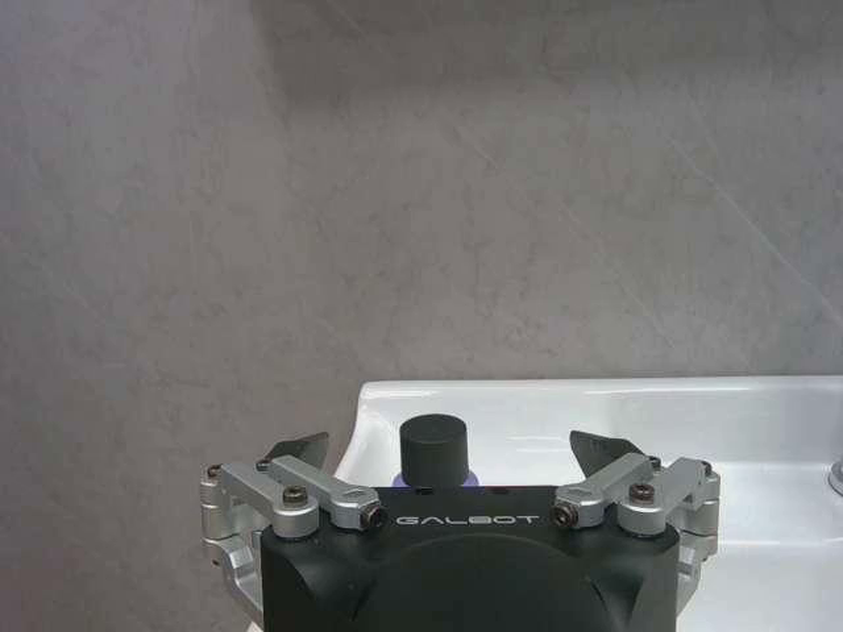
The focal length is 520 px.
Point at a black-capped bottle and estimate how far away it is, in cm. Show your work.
Position in the image: (435, 452)
Edge pixels: (401, 452), (467, 450)
Size in the image = √((467 − 401)² + (452 − 450)²) = 66 px
Real size ≈ 3.2 cm
Depth = focal length × real size ÷ size in the image = 520 × 3.2 ÷ 66 = 25.2 cm
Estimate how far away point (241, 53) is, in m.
0.418
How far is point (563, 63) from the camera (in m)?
0.392
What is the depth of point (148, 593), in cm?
58.2
